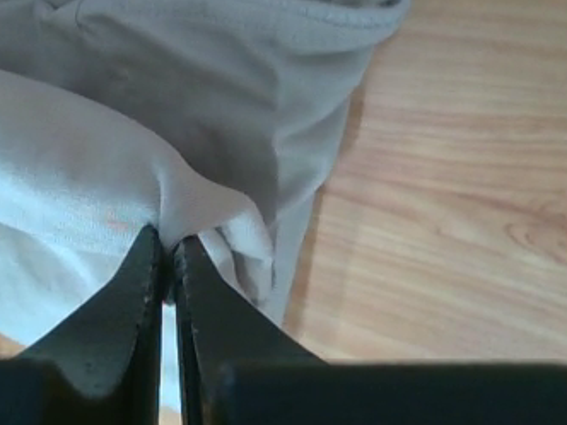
Prompt: distance from camera to the point at (470,58)? Give it in cm.
Response: about 17.9 cm

Prompt: Of the point at (253,333) and the point at (176,127), which has the smaller depth?
Response: the point at (253,333)

Prompt: Estimate the real-world distance between the point at (484,166) and the point at (438,159). Give it in cm.
Response: about 1.2 cm

Prompt: The point at (484,166) is how far from the camera? Give it in cm.
Response: about 19.8 cm

Prompt: Ranking the point at (438,159) and the point at (494,9) by distance from the camera, which comes out farther?
Response: the point at (438,159)

Prompt: i need the depth for the point at (226,5)
Give it in cm.
Response: about 18.1 cm

Prompt: For the log: distance between the point at (176,127) and the point at (253,333)? Give it in cm.
Response: about 13.0 cm

